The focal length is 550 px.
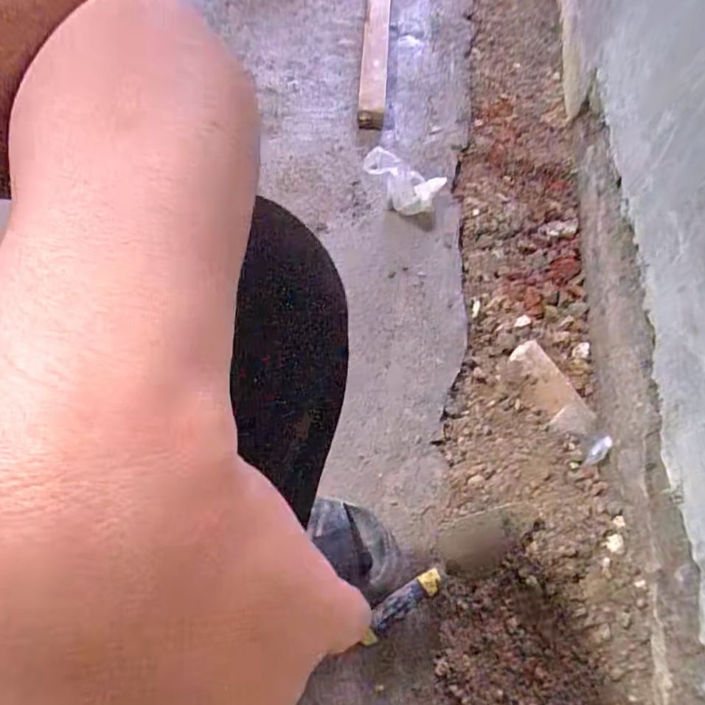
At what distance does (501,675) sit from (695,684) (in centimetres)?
20.2

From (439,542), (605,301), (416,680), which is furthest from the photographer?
(605,301)

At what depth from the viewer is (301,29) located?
135.9cm

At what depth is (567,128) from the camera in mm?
1153

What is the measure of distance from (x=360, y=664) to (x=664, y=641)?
356mm

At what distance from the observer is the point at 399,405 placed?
2.759ft

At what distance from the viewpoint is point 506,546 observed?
70.7 cm

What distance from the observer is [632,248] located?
2.789ft

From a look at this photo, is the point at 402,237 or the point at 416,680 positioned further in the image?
the point at 402,237

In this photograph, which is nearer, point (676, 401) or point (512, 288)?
point (676, 401)

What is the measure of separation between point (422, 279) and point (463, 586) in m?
0.50

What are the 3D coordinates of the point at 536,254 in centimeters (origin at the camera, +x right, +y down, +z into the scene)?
(34.4, -18.3, 103.5)

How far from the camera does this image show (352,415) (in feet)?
2.68

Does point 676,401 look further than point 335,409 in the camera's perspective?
Yes

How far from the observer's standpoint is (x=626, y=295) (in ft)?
2.82

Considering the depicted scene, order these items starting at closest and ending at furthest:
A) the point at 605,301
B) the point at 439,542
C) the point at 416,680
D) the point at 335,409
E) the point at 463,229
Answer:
the point at 335,409, the point at 416,680, the point at 439,542, the point at 605,301, the point at 463,229

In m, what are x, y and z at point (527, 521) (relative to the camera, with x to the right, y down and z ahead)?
(0.225, 0.217, 0.712)

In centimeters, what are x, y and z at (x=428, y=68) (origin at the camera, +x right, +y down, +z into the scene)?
(17.6, -65.2, 127.3)

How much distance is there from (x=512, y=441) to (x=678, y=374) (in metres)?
0.24

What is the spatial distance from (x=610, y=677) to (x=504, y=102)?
1.10m

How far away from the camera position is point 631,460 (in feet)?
2.46

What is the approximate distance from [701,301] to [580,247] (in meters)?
0.40

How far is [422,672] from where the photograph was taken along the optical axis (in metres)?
0.65
